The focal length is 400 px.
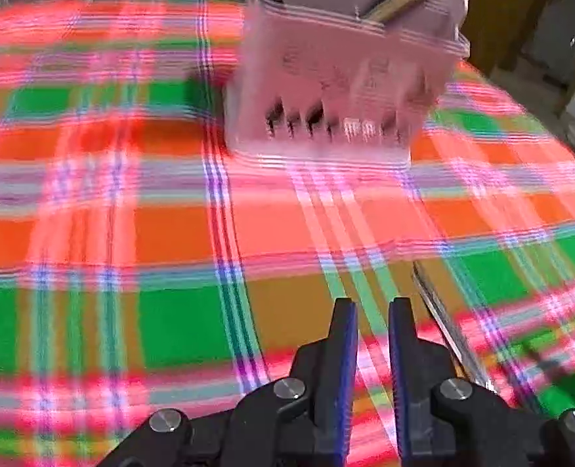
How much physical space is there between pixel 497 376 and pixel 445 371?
142 millimetres

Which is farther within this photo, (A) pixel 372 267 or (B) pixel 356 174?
(B) pixel 356 174

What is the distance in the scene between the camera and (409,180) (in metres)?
0.293

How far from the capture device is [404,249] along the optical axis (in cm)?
24.5

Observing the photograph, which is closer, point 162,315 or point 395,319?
point 395,319

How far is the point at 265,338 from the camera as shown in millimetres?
190

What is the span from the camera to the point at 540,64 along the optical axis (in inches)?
119.18

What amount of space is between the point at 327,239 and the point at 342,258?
0.016 metres

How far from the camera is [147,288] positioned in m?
0.193

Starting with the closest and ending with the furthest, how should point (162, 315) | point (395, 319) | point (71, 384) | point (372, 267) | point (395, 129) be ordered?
point (395, 319)
point (71, 384)
point (162, 315)
point (372, 267)
point (395, 129)

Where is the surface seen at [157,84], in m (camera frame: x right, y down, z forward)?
(-0.110, -0.117, 0.303)

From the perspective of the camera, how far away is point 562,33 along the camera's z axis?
2814 millimetres

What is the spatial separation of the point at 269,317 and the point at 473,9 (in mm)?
1872

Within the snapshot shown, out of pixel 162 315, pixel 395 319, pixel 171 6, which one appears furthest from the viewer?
pixel 171 6

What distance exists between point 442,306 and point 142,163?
20.4cm

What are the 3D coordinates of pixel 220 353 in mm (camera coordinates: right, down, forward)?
(-32, 55, 180)

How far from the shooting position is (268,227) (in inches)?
9.23

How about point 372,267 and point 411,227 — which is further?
point 411,227

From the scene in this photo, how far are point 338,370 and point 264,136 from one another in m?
0.205

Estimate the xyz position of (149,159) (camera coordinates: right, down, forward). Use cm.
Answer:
(-9.1, -4.5, 24.8)

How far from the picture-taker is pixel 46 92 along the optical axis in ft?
0.889

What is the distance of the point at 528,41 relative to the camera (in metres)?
2.800

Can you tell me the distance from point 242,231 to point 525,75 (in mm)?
3730
